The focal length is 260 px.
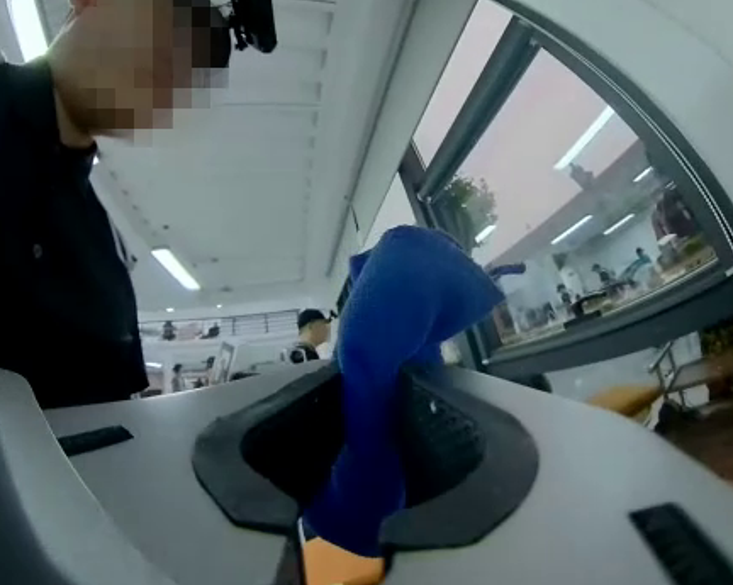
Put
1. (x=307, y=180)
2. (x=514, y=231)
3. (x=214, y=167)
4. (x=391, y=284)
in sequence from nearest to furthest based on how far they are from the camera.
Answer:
1. (x=391, y=284)
2. (x=514, y=231)
3. (x=214, y=167)
4. (x=307, y=180)

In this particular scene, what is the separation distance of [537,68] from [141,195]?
293.2 cm

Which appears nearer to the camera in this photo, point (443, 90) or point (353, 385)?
point (353, 385)

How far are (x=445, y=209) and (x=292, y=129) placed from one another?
4.574ft

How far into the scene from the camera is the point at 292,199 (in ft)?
8.02

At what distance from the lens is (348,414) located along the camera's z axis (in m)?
0.10

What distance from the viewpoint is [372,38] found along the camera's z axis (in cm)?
84.8

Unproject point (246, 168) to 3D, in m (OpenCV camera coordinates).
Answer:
(-1.046, -1.027, 1.904)

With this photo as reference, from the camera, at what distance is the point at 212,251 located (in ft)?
9.88

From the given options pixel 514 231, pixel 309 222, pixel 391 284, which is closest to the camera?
pixel 391 284

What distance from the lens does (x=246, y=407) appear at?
0.233 ft

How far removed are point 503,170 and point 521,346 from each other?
58.7 cm

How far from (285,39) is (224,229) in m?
2.14

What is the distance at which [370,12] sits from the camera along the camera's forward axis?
727 millimetres

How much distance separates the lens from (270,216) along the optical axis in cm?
262.6

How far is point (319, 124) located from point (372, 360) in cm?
200.4

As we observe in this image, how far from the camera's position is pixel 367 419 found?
4.02 inches

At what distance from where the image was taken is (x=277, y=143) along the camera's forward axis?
68.44 inches

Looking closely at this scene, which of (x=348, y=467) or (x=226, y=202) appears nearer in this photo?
(x=348, y=467)

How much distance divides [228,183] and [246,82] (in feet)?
3.36

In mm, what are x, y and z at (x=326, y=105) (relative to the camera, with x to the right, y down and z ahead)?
(-277, -1236, 1411)

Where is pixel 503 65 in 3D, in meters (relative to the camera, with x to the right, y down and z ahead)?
(0.416, -0.651, 0.512)

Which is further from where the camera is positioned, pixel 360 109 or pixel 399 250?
pixel 360 109
